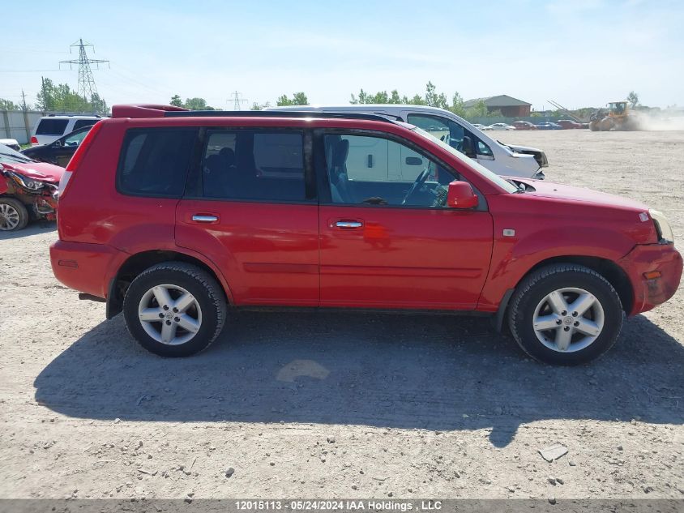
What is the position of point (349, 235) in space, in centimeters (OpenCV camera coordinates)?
(6, -16, 386)

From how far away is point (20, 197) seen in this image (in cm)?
887

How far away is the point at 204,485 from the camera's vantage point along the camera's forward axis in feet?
8.89

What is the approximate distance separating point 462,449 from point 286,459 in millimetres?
1019

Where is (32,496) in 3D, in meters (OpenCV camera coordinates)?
(-1.59, 1.23, 2.64)

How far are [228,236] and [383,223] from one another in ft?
3.88

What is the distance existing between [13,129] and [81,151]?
112 ft

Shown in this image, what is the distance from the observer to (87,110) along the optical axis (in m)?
60.7

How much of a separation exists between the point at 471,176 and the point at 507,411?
1.71 metres

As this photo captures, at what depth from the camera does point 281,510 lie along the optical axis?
8.30 feet

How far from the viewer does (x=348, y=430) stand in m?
3.17

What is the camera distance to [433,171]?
397 centimetres

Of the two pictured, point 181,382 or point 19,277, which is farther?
point 19,277

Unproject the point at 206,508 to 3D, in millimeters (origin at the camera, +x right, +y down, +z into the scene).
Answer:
(-671, 1246, 2544)

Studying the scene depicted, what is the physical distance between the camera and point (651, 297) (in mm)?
3920

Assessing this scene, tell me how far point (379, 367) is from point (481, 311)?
0.91 meters

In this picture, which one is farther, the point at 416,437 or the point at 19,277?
the point at 19,277

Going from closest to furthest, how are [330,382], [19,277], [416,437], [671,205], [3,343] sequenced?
[416,437] → [330,382] → [3,343] → [19,277] → [671,205]

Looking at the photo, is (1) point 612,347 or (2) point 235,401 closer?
(2) point 235,401

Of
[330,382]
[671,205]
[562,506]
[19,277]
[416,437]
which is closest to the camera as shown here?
[562,506]

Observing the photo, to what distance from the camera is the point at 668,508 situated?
2.53 meters

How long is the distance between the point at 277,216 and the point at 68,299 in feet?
9.92

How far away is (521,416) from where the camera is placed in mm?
3323
